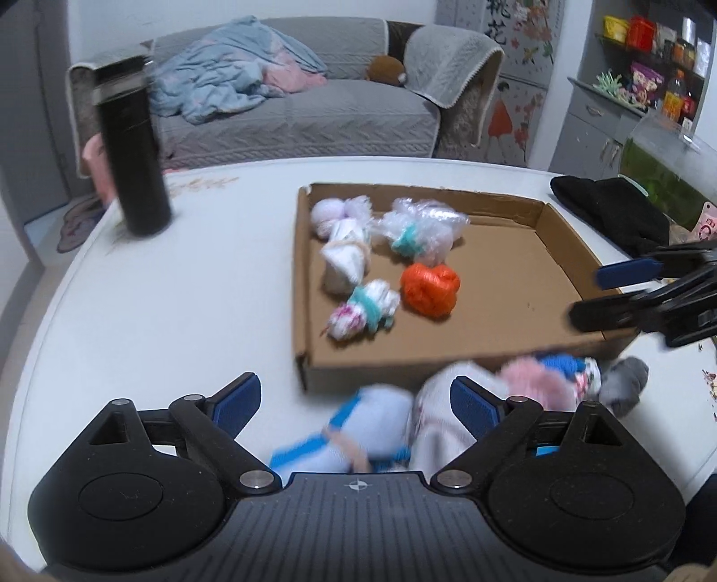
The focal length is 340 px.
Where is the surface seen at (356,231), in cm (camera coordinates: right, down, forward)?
(0.0, -7.0, 32.4)

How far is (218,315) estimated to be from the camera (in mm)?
288

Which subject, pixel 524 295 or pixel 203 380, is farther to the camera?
pixel 524 295

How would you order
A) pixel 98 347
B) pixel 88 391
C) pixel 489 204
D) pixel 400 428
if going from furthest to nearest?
pixel 489 204 → pixel 98 347 → pixel 88 391 → pixel 400 428

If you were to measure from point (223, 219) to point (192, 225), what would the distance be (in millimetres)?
42

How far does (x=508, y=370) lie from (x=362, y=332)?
12.3 cm

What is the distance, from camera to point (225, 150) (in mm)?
1025

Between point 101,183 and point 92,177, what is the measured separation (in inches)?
1.56

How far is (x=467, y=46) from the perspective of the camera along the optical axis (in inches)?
36.38

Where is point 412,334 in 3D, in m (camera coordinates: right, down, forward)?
(0.048, 0.027, 0.283)

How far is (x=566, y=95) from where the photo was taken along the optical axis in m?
1.191

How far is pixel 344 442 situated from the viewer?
17.8 centimetres

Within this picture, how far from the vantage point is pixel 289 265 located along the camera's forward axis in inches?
13.37

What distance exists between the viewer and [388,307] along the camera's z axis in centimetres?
26.9

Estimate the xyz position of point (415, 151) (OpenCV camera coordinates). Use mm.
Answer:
(231, -591, 1207)

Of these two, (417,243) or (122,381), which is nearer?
(122,381)

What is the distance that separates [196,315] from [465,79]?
1.248 metres

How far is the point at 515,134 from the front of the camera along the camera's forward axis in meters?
1.467

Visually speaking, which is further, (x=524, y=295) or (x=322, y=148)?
(x=322, y=148)

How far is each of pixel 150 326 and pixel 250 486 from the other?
0.277 m

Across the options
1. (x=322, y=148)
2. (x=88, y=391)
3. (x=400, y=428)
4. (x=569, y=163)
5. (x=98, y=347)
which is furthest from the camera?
(x=569, y=163)

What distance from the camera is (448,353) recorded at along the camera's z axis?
0.273 meters

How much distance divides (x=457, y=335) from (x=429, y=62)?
1297 mm
